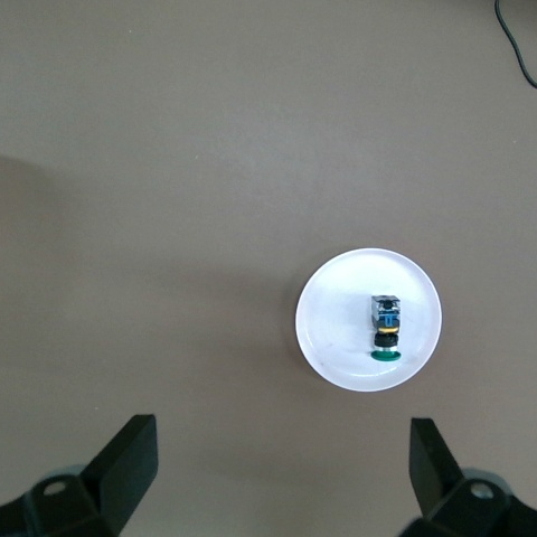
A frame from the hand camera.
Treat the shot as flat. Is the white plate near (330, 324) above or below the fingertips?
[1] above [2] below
[1]
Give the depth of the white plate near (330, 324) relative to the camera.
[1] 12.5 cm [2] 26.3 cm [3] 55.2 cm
[3]
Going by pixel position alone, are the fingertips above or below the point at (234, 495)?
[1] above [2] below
[1]
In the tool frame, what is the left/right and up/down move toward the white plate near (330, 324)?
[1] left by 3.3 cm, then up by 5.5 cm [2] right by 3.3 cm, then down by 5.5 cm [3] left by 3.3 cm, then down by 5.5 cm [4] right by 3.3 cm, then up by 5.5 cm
[2]
